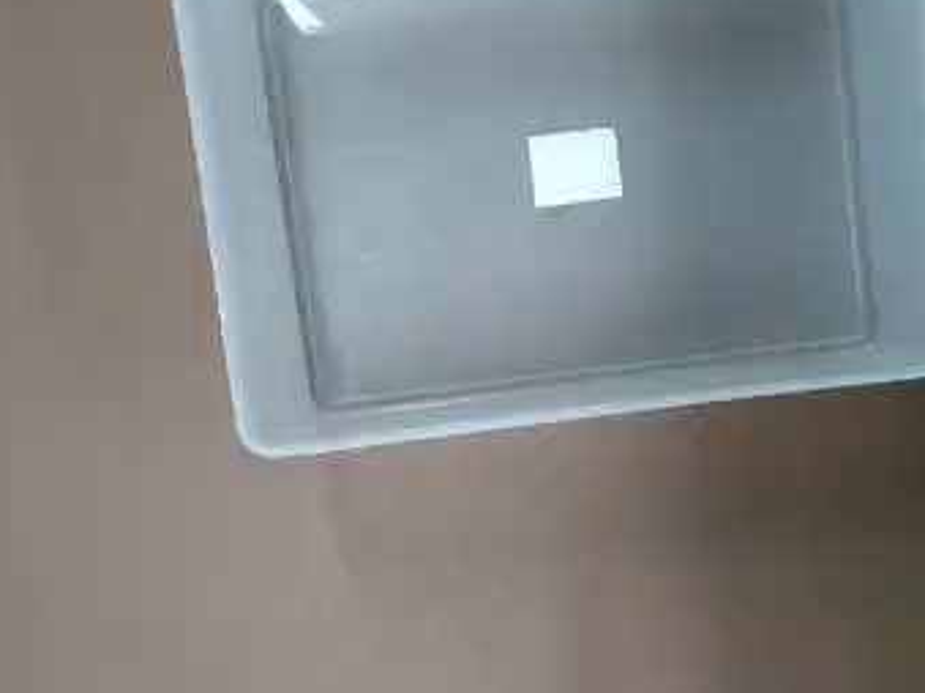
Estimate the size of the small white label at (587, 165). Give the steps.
Real span ≈ 4.4 cm
Edges: (533, 171), (617, 163)
Span in pixels = √((617 - 533)² + (171 - 163)²) = 84 px
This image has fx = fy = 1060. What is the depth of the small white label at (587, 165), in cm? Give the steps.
Distance from the camera = focal length × real span / span in pixels = 1060 × 4.4 / 84 = 55.5 cm
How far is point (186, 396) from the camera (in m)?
0.565
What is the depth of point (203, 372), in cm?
56.4
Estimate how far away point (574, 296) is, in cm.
56.1
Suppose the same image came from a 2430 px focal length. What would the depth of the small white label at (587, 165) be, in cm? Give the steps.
Distance from the camera = focal length × real span / span in pixels = 2430 × 4.4 / 84 = 127.3 cm
